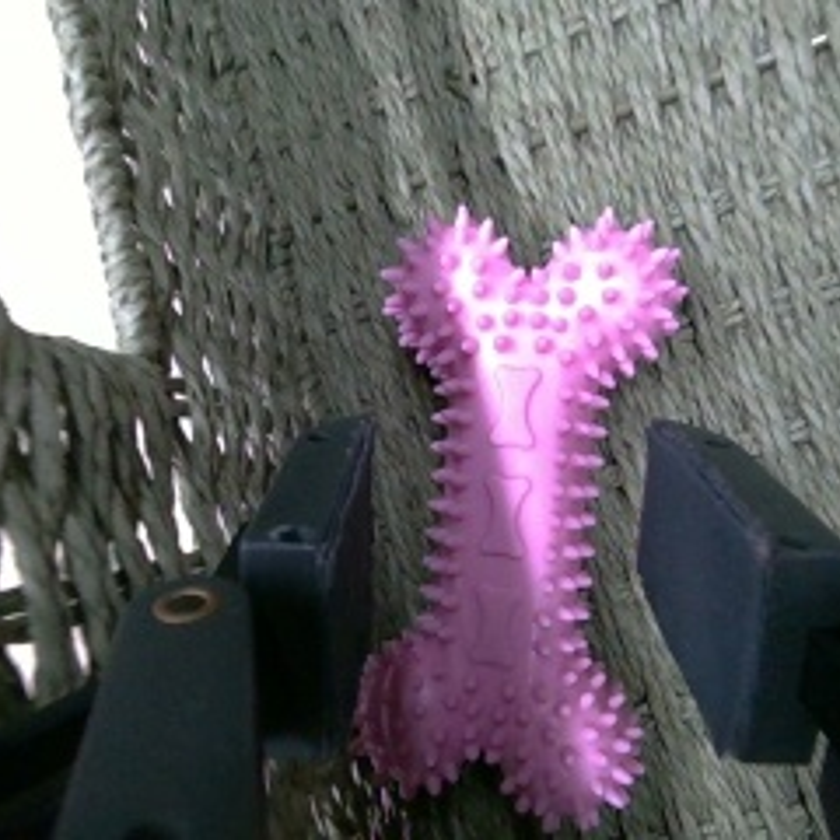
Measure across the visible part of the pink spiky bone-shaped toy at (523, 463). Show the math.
Physical size ≈ 8.6 cm
Edge pixels: (504, 768), (536, 272)
Apparent size = sqrt((536 - 504)^2 + (768 - 272)^2) = 497 px
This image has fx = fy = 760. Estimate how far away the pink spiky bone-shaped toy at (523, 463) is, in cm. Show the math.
Depth = focal length * physical size / apparent size = 760 * 8.6 / 497 = 13.2 cm
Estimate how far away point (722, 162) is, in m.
0.163
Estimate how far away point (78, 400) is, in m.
0.093
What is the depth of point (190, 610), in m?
0.067
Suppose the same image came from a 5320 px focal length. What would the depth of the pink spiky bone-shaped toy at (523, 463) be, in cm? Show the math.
Depth = focal length * physical size / apparent size = 5320 * 8.6 / 497 = 92.1 cm
